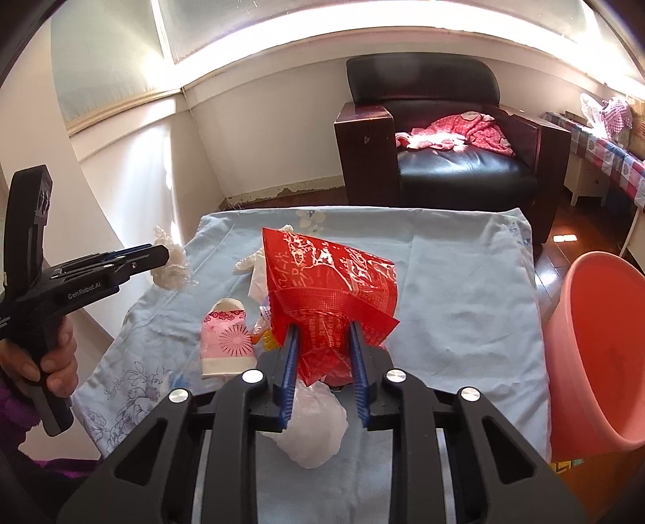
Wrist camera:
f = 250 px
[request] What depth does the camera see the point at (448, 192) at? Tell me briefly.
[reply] Looking through the camera, the point at (448, 192) is about 0.715 m away.
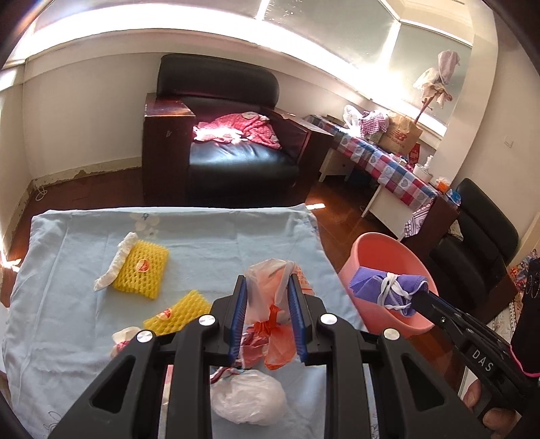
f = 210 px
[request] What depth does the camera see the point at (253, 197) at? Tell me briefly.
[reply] Looking through the camera, the point at (253, 197) is about 0.995 m away.
